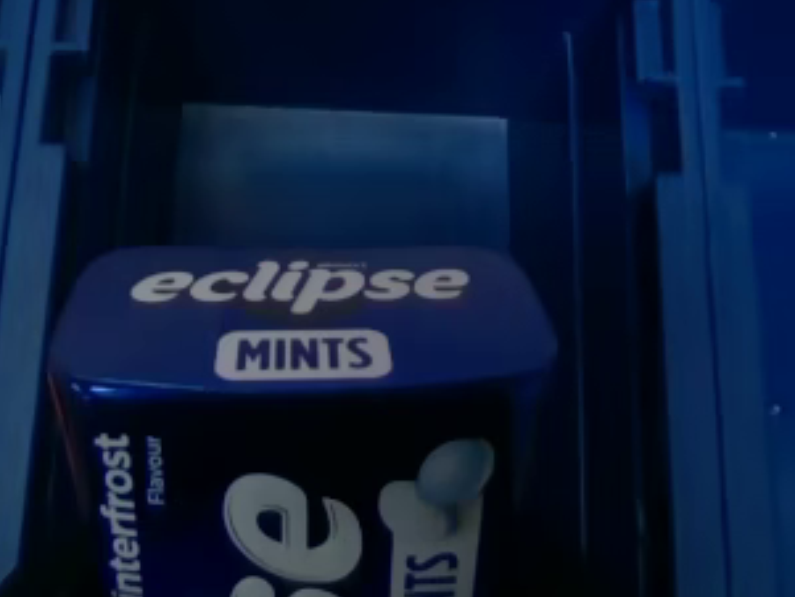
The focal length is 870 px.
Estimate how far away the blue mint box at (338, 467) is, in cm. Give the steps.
Physical size ≈ 3.5 cm
Opposite edges: (69, 467), (529, 467)
Apparent size = 529 - 69 = 460 px
Depth = focal length × physical size / apparent size = 870 × 3.5 / 460 = 6.6 cm
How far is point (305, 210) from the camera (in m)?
0.205
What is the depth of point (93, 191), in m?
0.138
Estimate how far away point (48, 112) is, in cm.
12.9
